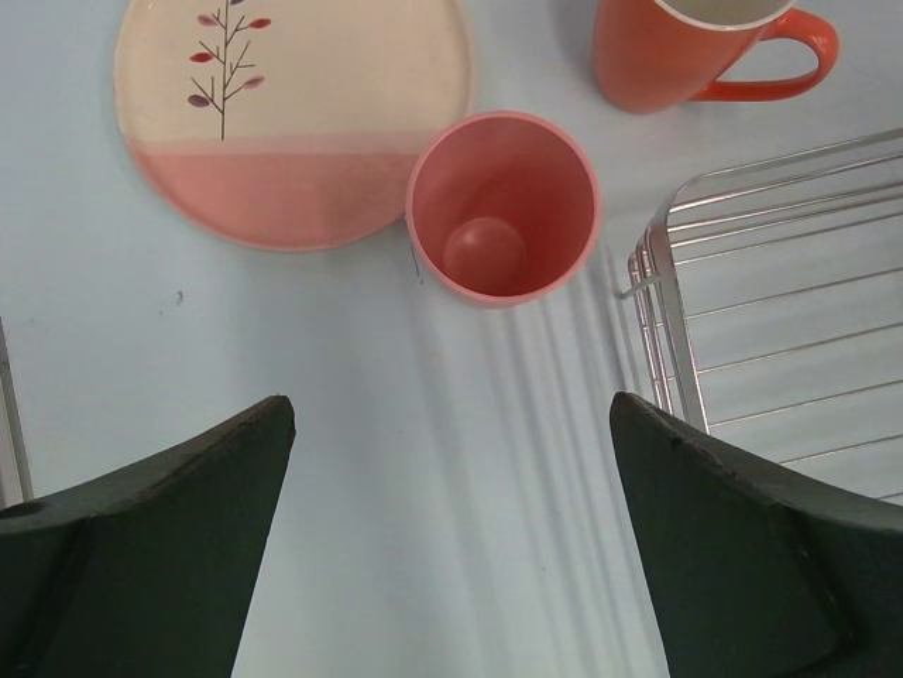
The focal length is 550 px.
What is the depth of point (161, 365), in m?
0.32
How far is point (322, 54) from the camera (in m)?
0.32
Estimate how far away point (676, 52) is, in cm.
25.0
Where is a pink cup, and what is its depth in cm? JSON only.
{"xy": [502, 191], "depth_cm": 28.6}
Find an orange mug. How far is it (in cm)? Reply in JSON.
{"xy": [663, 52], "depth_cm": 25.4}
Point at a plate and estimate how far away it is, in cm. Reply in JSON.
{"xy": [280, 119], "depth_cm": 32.1}
